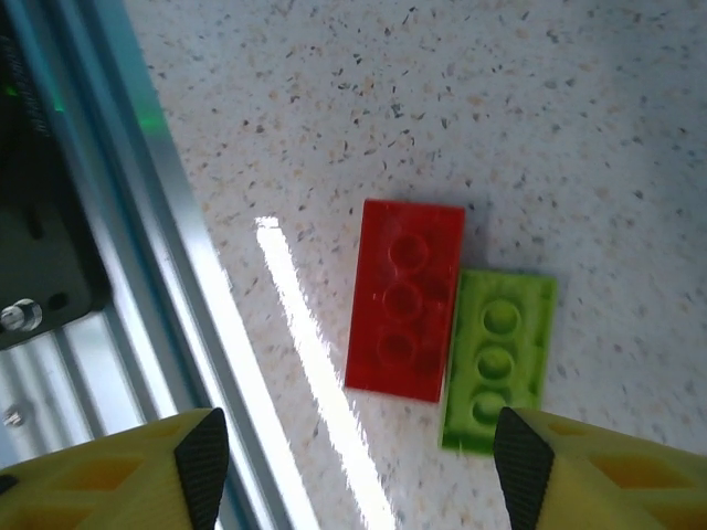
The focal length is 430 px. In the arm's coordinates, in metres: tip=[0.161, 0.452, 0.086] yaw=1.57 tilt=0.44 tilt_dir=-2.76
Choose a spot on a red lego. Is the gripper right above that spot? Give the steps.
Red lego: at (404, 298)
Going straight down, the gripper lands at: (387, 367)
Error right in the image ≈ 0.006 m
Error up in the image ≈ 0.023 m
Image right, in the arm's axes = (cos(yaw), sin(yaw)) = (cos(1.57), sin(1.57)) = (0.001, 1.000)
Image up, in the arm's axes = (-sin(yaw), cos(yaw)) = (-1.000, 0.001)
Move = error right × image right + error up × image up = 0.006 × (0.001, 1.000) + 0.023 × (-1.000, 0.001) = (-0.023, 0.006) m
Goal = tip + move = (0.161, 0.452) + (-0.023, 0.006) = (0.138, 0.458) m
Distance to move = √((-0.023)² + 0.006²) = 0.024 m
Lined up (within 0.02 m)? 0.024 ≥ 0.02, so no
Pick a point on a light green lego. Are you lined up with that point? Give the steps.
Light green lego: at (499, 359)
Going straight down, the gripper lands at: (387, 367)
Error right in the image ≈ 0.037 m
Error up in the image ≈ 0.001 m
Image right, in the arm's axes = (cos(yaw), sin(yaw)) = (cos(1.57), sin(1.57)) = (0.001, 1.000)
Image up, in the arm's axes = (-sin(yaw), cos(yaw)) = (-1.000, 0.001)
Move = error right × image right + error up × image up = 0.037 × (0.001, 1.000) + 0.001 × (-1.000, 0.001) = (-0.001, 0.037) m
Goal = tip + move = (0.161, 0.452) + (-0.001, 0.037) = (0.160, 0.489) m
Distance to move = √((-0.001)² + 0.037²) = 0.037 m
Lined up (within 0.02 m)? 0.037 ≥ 0.02, so no
